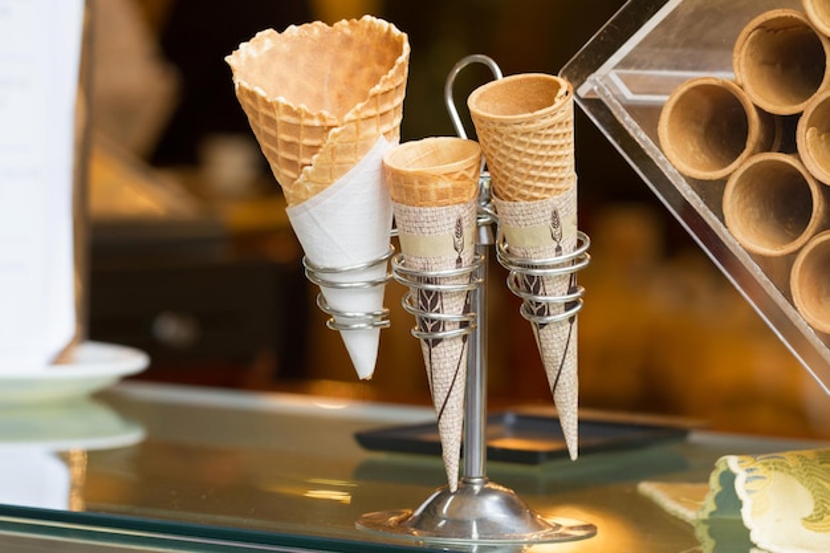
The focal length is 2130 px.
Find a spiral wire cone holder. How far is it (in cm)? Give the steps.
Position in the image: (476, 488)
Opposite edges: (472, 544), (492, 62)
Apparent size = √((492 − 472)² + (544 − 62)²) = 482 px
Real size ≈ 23.9 cm
Distance from the camera = focal length × real size / apparent size = 2130 × 23.9 / 482 = 105.6 cm
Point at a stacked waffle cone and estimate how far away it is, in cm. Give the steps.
Position in the image: (537, 208)
Opposite edges: (516, 76), (574, 458)
Apparent size = √((574 − 516)² + (458 − 76)²) = 386 px
Real size ≈ 18.3 cm
Distance from the camera = focal length × real size / apparent size = 2130 × 18.3 / 386 = 101.0 cm
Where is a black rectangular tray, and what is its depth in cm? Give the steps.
Position in the image: (533, 436)
Opposite edges: (358, 442), (695, 426)
Apparent size = √((695 − 358)² + (442 − 426)²) = 337 px
Real size ≈ 21.4 cm
Distance from the camera = focal length × real size / apparent size = 2130 × 21.4 / 337 = 135.3 cm
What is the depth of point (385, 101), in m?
1.02
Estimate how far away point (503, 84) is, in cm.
101.4
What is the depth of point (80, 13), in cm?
157.3
